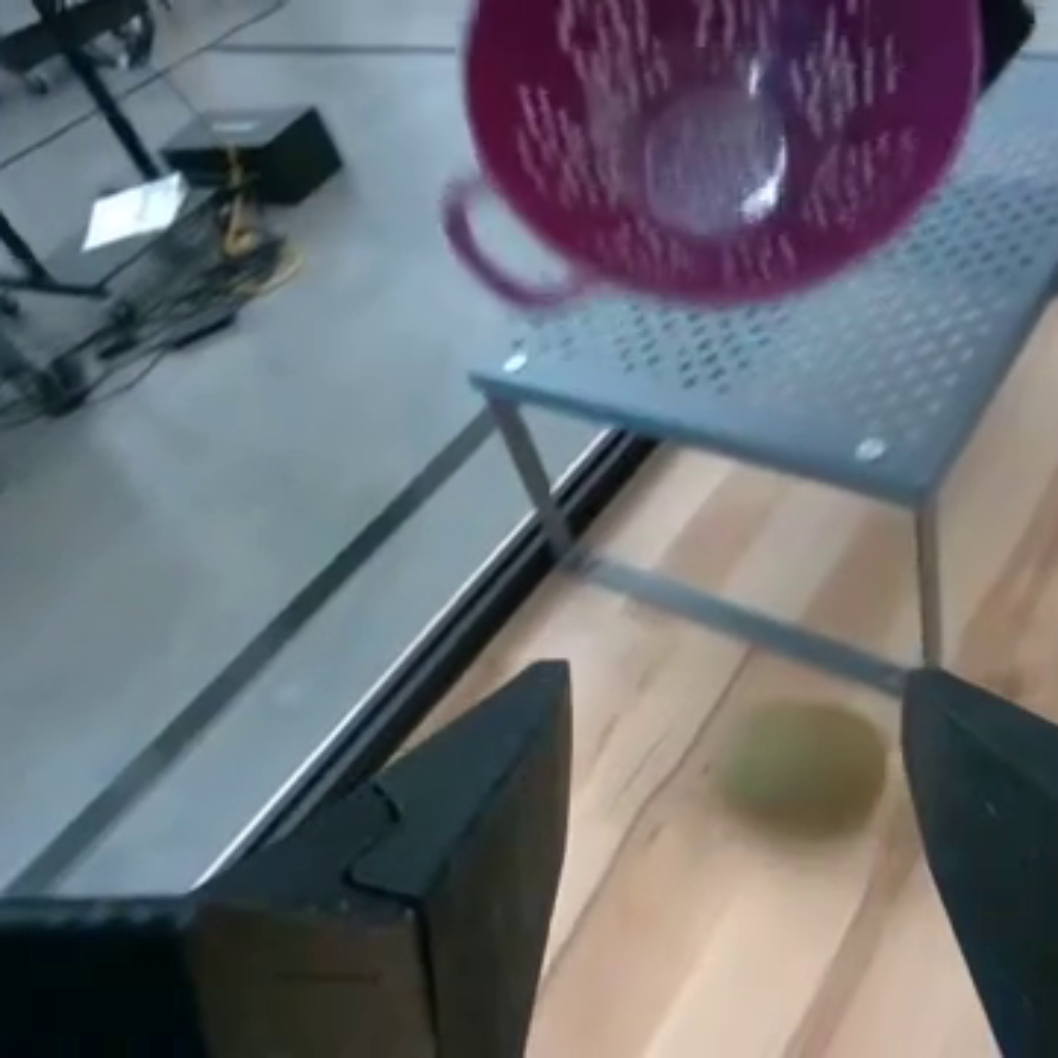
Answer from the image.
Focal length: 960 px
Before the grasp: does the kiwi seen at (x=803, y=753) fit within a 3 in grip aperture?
Yes.
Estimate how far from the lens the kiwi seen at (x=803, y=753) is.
Approximately 364 mm.
